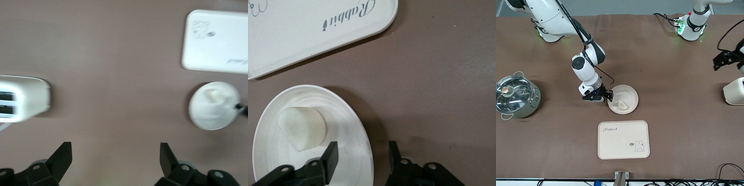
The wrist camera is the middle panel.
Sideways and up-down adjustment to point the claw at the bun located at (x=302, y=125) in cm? 7.0 cm left, 2.2 cm up
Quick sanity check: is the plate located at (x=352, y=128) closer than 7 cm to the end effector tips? yes
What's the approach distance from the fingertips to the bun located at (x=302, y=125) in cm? 1.2 cm
